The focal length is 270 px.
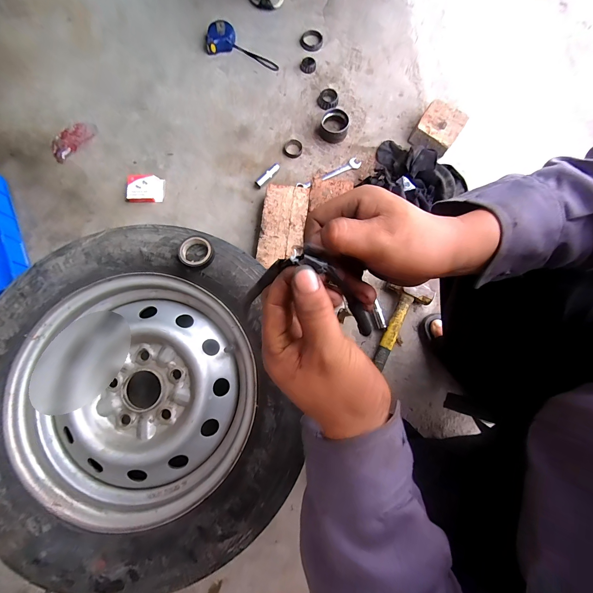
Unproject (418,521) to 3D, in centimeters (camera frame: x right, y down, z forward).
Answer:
(8.2, 15.1, 17.9)

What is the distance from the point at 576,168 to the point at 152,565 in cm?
68.2

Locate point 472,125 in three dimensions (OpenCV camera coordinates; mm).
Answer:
(899, -867, 1416)

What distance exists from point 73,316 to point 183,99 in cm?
66.9

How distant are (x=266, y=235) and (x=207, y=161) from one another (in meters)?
0.293

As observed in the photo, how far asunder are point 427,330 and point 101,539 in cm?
72.1

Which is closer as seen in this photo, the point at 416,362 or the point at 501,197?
the point at 501,197

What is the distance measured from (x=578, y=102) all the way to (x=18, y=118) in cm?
206.8

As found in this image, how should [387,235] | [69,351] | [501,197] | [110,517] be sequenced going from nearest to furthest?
[387,235] → [501,197] → [110,517] → [69,351]

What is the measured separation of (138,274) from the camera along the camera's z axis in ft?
1.630

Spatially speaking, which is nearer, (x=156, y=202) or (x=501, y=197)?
(x=501, y=197)

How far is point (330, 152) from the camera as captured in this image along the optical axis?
77.3cm

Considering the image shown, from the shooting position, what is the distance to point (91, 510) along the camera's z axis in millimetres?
428

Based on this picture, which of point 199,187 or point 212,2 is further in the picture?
point 212,2

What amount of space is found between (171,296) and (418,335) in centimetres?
56.9

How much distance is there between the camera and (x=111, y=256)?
0.487 m

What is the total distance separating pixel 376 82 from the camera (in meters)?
0.802

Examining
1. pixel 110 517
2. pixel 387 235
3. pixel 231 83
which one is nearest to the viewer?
pixel 387 235

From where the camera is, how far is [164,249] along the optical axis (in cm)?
49.2

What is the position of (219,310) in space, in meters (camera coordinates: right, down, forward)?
(-0.140, 0.027, 0.498)

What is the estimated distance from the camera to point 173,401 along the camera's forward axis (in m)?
0.484

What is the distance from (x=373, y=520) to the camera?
178mm

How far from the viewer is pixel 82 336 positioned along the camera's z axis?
19.53 inches
